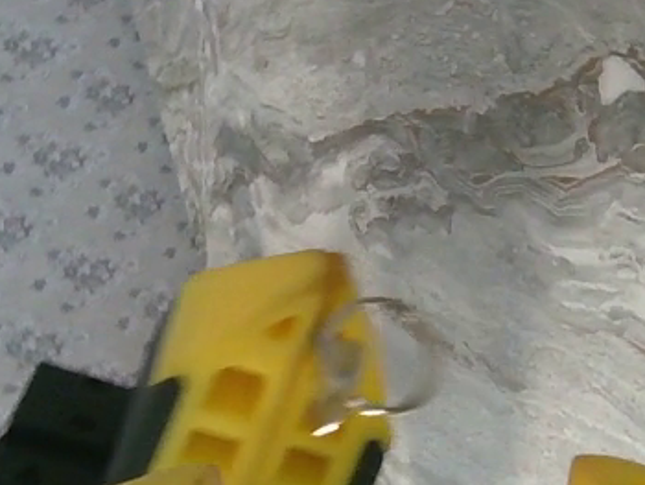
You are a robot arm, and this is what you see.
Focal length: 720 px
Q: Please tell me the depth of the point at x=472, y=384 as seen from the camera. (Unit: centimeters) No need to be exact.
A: ~39 cm
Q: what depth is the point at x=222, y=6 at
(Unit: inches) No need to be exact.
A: ~22 in
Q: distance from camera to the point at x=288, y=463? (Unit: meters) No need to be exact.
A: ~0.15 m
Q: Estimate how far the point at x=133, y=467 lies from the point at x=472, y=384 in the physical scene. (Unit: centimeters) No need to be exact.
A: ~28 cm
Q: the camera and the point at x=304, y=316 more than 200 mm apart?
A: no
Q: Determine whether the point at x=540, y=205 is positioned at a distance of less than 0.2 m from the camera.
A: no
